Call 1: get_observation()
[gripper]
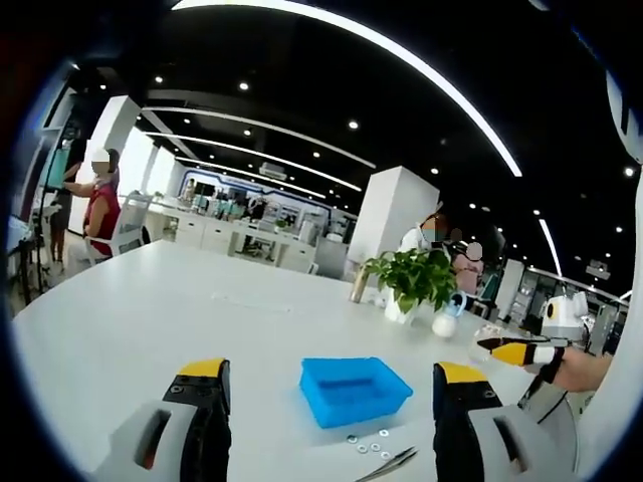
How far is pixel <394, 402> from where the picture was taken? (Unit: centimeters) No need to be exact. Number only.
28
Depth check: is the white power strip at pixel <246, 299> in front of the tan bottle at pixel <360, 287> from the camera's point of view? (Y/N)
Y
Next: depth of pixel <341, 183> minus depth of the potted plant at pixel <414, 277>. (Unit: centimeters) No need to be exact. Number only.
419
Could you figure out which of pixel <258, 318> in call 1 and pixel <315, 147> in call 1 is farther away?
pixel <315, 147> in call 1
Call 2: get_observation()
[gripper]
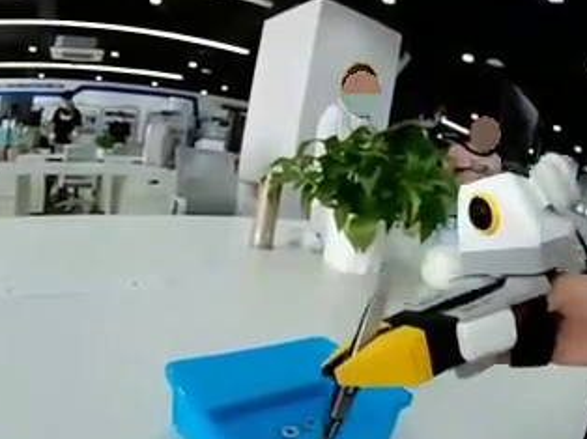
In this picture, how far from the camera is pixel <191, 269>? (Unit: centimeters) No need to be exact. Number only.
69
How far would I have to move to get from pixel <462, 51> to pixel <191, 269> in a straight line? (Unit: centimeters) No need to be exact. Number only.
369
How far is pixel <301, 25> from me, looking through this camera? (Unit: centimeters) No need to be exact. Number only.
297
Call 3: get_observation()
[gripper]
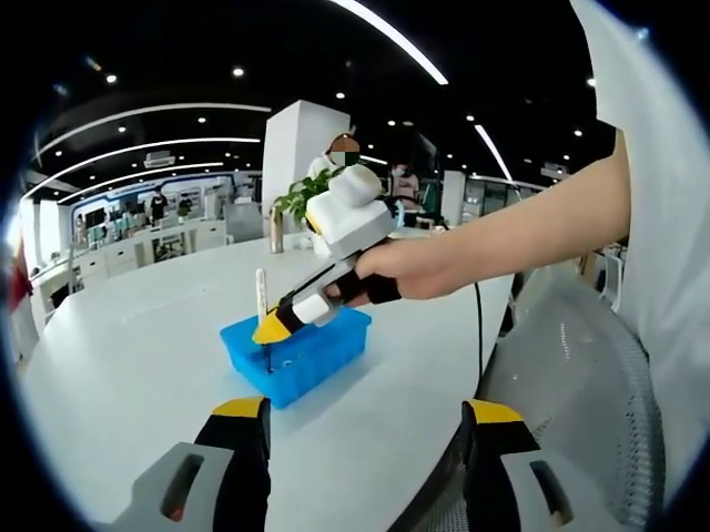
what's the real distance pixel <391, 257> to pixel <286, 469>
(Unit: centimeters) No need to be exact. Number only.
21
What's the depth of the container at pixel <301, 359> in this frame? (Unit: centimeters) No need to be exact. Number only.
22
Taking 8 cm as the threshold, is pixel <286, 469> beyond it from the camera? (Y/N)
Y
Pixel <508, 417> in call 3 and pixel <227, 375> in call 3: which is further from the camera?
pixel <227, 375> in call 3
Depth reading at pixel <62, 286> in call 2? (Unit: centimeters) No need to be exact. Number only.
52
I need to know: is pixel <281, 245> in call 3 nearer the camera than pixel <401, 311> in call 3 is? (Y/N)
N
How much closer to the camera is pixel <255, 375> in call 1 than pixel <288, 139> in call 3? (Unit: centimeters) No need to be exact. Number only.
213
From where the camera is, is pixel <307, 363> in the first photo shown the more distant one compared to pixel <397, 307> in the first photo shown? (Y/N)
N
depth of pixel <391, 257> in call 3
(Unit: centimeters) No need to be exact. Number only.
20
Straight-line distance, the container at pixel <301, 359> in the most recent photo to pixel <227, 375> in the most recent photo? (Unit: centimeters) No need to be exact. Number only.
13
